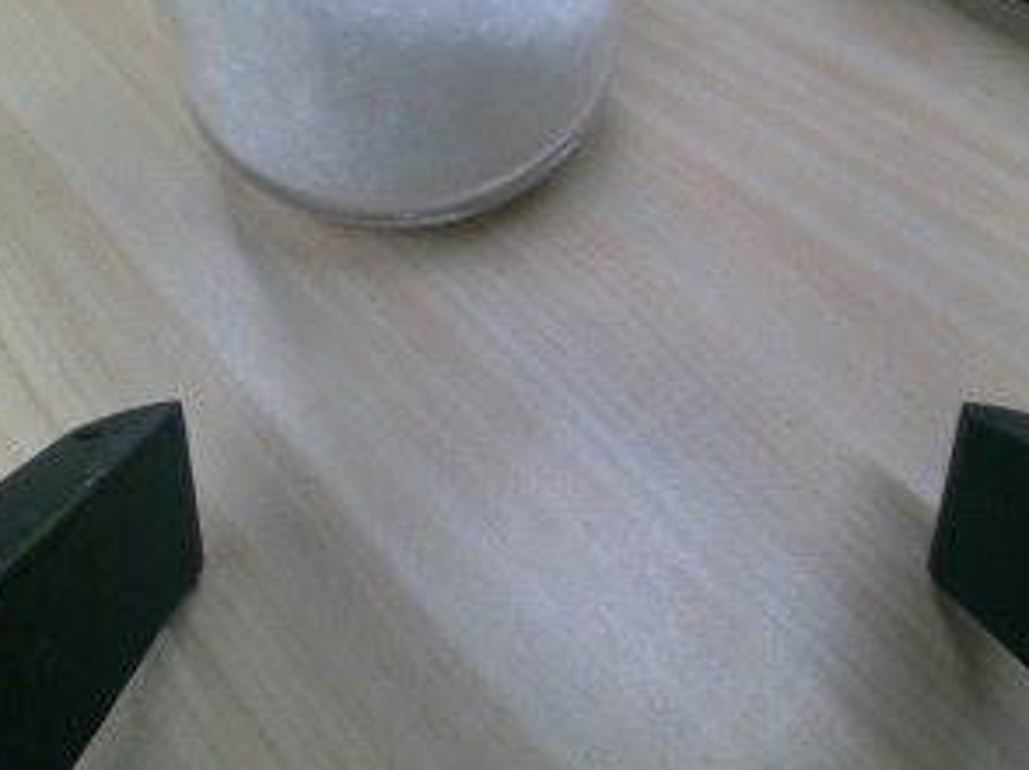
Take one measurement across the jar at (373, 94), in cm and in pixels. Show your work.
Actual size ≈ 8.0 cm
Edges: (187, 94), (600, 94)
Size in pixels = 600 − 187 = 413 px
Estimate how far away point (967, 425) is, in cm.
9.1
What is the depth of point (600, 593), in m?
0.132
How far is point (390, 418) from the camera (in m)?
0.147
